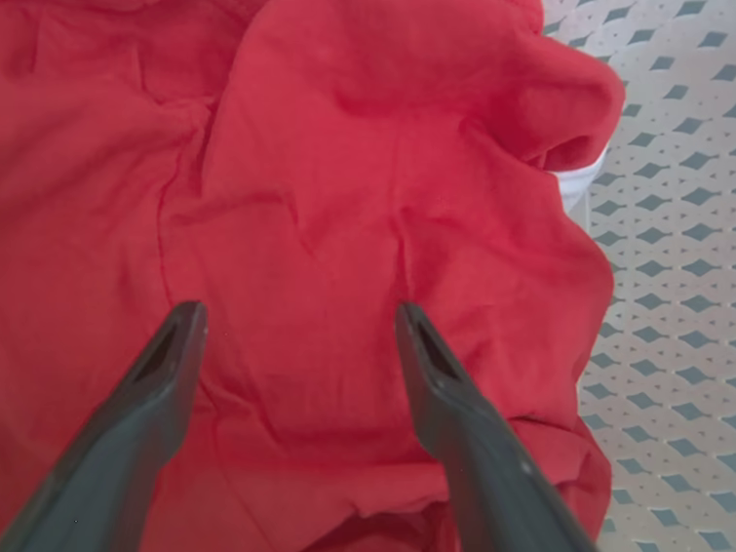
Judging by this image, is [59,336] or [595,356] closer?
[59,336]

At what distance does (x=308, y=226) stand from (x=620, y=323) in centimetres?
11.9

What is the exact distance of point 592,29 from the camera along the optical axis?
17.4cm

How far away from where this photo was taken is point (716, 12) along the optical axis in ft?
0.50

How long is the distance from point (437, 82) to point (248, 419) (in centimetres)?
11.2

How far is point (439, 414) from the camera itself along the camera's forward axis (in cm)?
8.8

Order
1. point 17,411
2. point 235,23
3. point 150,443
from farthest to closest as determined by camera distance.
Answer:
point 235,23 > point 17,411 > point 150,443

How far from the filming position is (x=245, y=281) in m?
0.13

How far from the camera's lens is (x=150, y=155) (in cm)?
12.4

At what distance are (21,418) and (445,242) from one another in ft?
0.44

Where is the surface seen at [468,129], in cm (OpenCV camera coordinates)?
(3.2, -4.7, 16.2)

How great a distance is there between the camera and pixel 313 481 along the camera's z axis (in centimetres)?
12.7

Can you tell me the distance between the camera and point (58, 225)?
0.373 feet

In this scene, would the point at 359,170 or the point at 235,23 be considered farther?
the point at 359,170

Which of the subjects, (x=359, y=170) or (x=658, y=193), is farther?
(x=658, y=193)

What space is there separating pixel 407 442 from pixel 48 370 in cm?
10.3

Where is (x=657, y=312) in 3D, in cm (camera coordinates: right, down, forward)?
(9.7, 1.3, 17.3)

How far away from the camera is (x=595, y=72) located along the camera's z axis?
0.458 feet

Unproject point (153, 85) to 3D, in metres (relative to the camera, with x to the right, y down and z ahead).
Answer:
(-0.059, -0.053, 0.125)

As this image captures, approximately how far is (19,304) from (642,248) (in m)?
0.20

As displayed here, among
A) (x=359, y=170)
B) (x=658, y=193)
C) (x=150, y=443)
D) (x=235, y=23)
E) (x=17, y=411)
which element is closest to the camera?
(x=150, y=443)

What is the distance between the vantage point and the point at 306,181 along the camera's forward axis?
14.3 cm

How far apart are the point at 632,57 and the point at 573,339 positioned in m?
0.10
